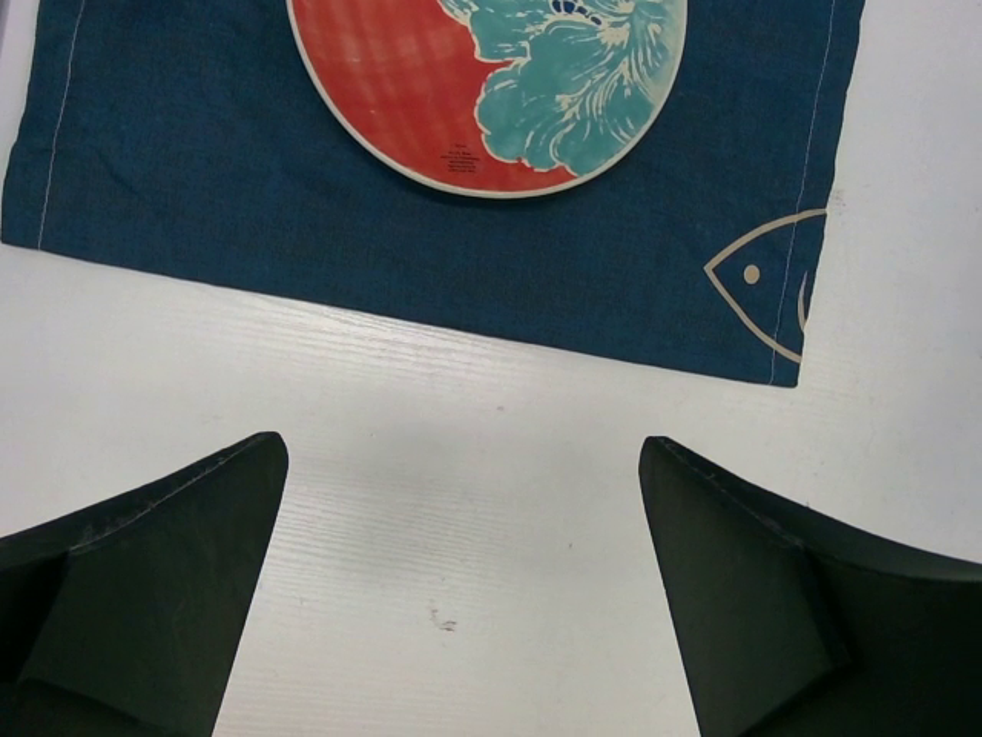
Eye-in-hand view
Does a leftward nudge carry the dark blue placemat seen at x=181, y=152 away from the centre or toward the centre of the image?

Away from the centre

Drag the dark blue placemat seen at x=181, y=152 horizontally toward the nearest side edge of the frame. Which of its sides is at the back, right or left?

Right

